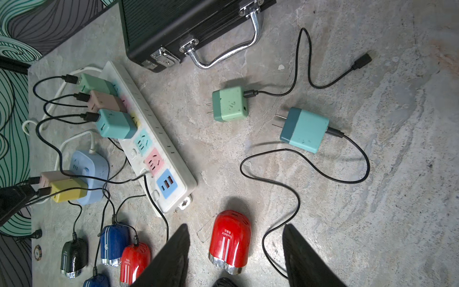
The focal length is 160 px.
Query: Sliding the plug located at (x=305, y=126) straight sideways out of the frame, which way is the shorter trip, left or right? Return JSON.
Result: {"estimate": "right"}
Query: A person facing toward the camera: which side of the plug is the white plastic power strip on for them, left or right? Return JSON.
Result: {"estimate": "right"}
Query: Looking through the wrist camera, on which side of the gripper would you not find the teal charger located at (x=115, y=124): right or left? Return JSON.
Result: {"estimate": "right"}
